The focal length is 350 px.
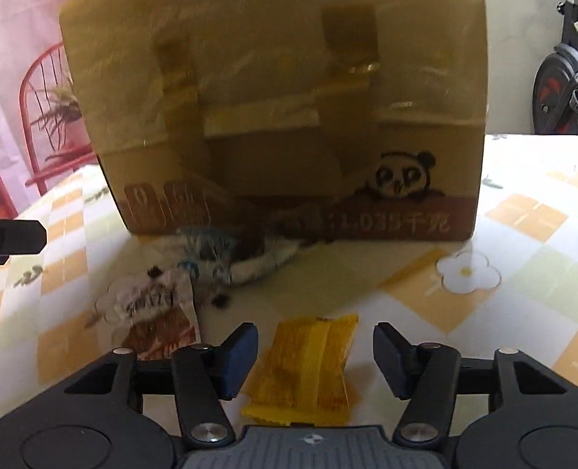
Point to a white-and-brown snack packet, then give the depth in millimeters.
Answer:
(154,312), 211 millimeters

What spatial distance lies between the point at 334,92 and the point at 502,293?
142 mm

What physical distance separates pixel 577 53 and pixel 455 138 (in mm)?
1178

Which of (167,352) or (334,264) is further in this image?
(334,264)

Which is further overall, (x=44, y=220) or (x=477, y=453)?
(x=44, y=220)

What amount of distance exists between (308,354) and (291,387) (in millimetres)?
14

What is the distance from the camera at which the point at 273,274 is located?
0.744 ft

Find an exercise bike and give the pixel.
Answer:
(574, 84)

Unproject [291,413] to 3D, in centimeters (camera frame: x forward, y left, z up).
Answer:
(11.6, 0.0, -6.4)

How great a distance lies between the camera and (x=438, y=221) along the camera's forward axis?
8.35 inches

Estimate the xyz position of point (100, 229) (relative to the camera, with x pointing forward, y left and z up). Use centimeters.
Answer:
(33.5, 19.7, 0.6)

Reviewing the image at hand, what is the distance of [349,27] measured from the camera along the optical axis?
0.522 ft

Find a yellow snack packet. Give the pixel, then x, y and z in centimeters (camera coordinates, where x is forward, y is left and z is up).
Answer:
(307, 369), at (12.2, -0.6, -4.9)

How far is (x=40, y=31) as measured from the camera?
0.704m

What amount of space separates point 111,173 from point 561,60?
4.514 feet

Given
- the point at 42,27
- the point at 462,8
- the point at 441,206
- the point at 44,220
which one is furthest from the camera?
the point at 42,27

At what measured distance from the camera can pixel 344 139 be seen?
189mm

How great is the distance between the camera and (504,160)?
305 mm

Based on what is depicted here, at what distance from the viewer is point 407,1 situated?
14.3 centimetres

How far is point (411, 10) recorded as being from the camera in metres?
0.145

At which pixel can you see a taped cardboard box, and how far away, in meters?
(278, 84), 0.185 meters
